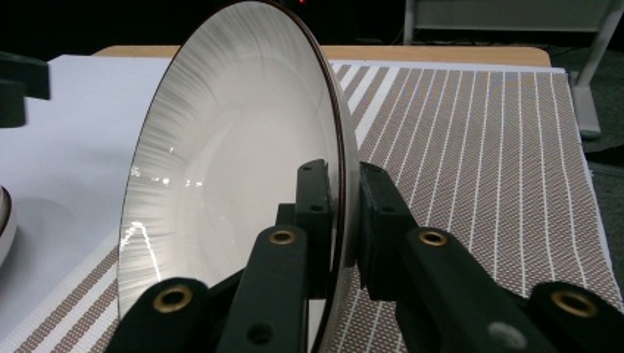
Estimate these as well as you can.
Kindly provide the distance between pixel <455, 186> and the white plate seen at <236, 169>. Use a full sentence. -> Taking depth into account, pixel <455, 186> and the white plate seen at <236, 169> are 14.2 cm apart.
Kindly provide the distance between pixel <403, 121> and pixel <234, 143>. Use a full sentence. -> Taking depth into account, pixel <403, 121> and pixel <234, 143> are 16.1 cm apart.
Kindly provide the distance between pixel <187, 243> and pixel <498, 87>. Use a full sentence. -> Taking depth into account, pixel <187, 243> and pixel <498, 87> are 28.5 cm apart.
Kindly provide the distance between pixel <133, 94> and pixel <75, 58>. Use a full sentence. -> Taking depth into account, pixel <133, 94> and pixel <75, 58> are 25.3 cm apart.
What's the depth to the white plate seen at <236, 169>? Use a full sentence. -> The distance between the lens and the white plate seen at <236, 169> is 16.3 cm.
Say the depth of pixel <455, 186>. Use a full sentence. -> From the lens, pixel <455, 186> is about 21.0 cm away.
